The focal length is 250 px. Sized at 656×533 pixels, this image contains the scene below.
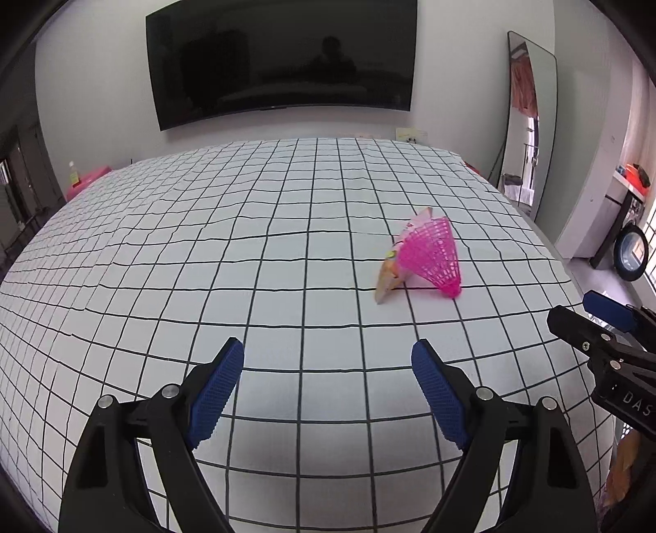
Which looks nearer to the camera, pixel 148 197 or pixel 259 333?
pixel 259 333

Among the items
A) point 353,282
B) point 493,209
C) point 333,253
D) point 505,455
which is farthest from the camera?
point 493,209

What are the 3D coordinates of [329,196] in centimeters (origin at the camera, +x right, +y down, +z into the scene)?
(0.1, -11.0, 34.5)

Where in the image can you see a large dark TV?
[283, 58]

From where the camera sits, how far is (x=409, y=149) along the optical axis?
0.520 m

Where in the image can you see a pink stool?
(88, 178)

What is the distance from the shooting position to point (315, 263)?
0.818 ft

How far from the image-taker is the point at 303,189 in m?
0.363

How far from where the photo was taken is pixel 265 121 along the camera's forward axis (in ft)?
3.790

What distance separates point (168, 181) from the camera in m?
0.426

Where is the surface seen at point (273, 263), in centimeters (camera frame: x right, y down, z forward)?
(-5.6, -1.1, 25.1)

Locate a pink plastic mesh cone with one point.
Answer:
(433, 256)

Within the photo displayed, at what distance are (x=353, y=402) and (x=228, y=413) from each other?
89 mm

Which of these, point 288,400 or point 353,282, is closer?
point 288,400

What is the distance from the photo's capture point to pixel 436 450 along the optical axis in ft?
0.420

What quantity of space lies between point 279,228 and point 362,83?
1149 millimetres

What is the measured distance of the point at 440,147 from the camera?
49.04 inches

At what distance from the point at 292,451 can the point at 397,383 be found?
0.088 metres

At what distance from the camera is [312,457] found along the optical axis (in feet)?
0.425

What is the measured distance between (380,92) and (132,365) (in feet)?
4.534

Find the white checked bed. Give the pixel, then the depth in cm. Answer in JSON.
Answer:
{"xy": [246, 267], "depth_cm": 24.8}
